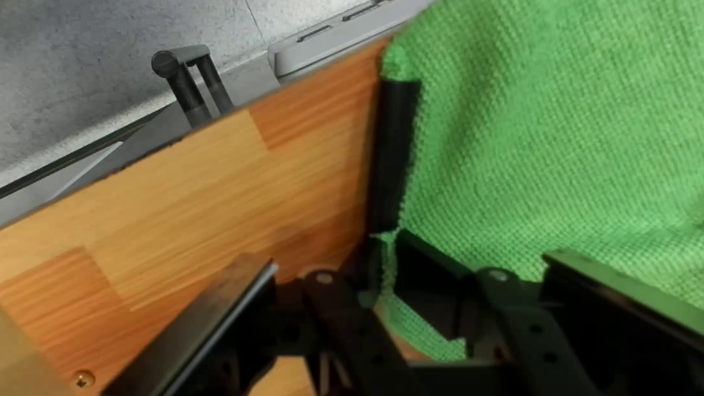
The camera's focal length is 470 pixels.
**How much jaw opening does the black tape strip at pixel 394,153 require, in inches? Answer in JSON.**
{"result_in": 0.5}

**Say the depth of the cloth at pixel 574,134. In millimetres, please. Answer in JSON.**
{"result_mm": 155}

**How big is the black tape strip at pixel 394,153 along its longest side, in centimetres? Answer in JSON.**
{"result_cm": 5.0}

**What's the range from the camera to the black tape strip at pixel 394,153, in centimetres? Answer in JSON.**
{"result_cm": 15.5}

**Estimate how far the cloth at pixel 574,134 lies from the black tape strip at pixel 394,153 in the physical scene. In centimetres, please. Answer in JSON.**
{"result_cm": 5.9}

